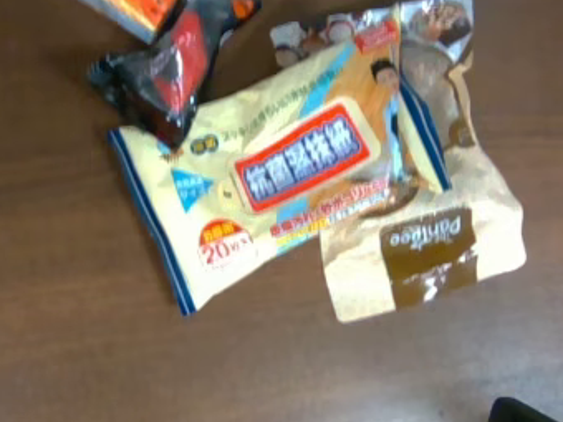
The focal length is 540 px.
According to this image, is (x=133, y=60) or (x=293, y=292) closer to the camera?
(x=133, y=60)

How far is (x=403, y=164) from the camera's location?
358 millimetres

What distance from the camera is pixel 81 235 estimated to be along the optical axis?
35.9 centimetres

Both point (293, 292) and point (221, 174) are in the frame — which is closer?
point (221, 174)

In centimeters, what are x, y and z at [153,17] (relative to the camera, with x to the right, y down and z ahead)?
(-8.7, -13.1, 36.3)

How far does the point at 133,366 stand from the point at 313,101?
0.217 meters

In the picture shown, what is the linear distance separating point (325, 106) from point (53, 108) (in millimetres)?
187

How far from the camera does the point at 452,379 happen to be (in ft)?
1.419

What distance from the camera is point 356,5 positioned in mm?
448

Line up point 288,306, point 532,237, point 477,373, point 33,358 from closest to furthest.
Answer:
point 33,358, point 288,306, point 477,373, point 532,237

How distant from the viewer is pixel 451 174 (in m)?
0.410

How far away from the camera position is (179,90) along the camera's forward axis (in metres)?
0.367

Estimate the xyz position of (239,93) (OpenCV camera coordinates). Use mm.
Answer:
(-31, -82, 383)

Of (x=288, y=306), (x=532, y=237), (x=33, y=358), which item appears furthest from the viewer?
(x=532, y=237)

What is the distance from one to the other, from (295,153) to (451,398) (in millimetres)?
233

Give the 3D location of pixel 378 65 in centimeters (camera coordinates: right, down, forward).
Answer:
(6.2, -9.4, 36.3)

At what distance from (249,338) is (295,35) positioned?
23.1cm

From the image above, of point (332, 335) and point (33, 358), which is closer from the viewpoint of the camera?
point (33, 358)

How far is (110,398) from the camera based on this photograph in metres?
0.351

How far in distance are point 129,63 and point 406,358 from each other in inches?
11.70

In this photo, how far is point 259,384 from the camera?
38.4cm

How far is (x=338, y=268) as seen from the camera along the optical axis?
408mm

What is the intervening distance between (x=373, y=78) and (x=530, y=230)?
0.212 meters
